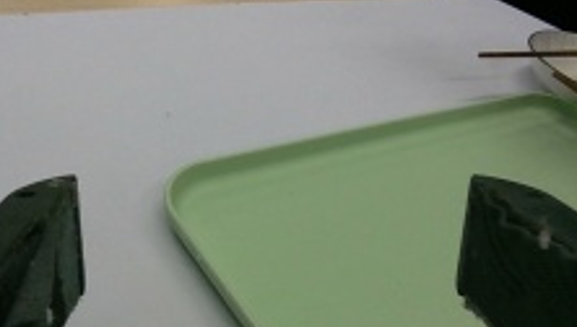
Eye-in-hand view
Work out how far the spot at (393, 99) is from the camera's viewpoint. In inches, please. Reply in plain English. Seen from the camera, the spot at (393, 99) lies at a depth of 17.7 in.
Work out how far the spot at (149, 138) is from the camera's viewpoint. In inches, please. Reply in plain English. Seen from the camera, the spot at (149, 138) lies at a depth of 12.7 in.
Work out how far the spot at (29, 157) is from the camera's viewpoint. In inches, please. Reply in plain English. Seen from the camera, the spot at (29, 157) lies at a depth of 11.1 in.
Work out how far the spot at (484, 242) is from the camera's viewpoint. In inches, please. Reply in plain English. Seen from the camera, the spot at (484, 242) lies at a depth of 3.8 in.
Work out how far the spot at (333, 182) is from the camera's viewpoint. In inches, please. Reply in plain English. Seen from the camera, the spot at (333, 182) lies at a depth of 13.1 in.
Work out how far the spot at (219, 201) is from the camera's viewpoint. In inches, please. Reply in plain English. Seen from the camera, the spot at (219, 201) lies at a depth of 11.5 in.
